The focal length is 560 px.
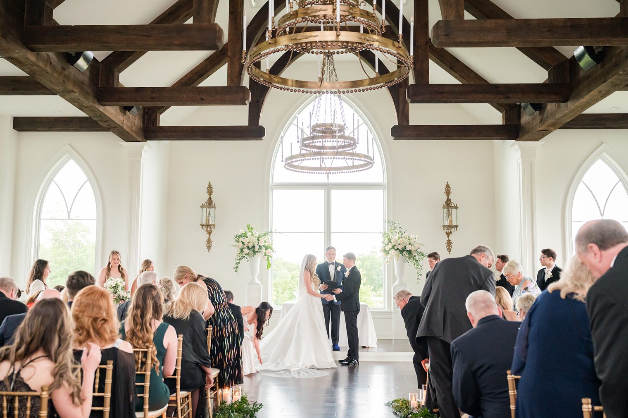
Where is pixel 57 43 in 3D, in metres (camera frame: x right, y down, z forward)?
(-2.33, -1.50, 5.08)

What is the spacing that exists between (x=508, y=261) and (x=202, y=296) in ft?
14.5

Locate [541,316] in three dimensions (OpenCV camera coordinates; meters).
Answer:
(0.99, 0.47, 2.45)

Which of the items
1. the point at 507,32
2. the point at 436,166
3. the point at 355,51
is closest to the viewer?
the point at 355,51

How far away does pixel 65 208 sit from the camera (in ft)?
32.1

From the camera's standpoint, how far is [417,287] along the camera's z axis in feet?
34.3

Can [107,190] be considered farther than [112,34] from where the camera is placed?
Yes

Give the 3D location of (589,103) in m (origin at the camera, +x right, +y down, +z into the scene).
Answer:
(3.24, -1.23, 6.58)

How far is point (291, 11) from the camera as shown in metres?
3.85

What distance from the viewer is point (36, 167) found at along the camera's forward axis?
952cm

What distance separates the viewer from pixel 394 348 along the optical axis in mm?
9008

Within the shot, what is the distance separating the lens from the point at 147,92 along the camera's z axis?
22.7ft

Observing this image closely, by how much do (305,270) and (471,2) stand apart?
4208mm

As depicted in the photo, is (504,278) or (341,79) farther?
(341,79)

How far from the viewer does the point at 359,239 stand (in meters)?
10.9

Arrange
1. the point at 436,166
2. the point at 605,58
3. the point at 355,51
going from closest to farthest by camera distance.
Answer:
the point at 355,51
the point at 605,58
the point at 436,166

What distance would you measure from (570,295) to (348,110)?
8.97m

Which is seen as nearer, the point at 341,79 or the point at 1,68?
the point at 1,68

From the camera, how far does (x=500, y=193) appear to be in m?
10.2

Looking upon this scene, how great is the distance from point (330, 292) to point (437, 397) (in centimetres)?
399

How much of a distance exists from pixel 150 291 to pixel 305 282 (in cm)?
447

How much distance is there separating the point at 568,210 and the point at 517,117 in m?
1.79

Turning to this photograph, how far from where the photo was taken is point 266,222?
35.3 ft
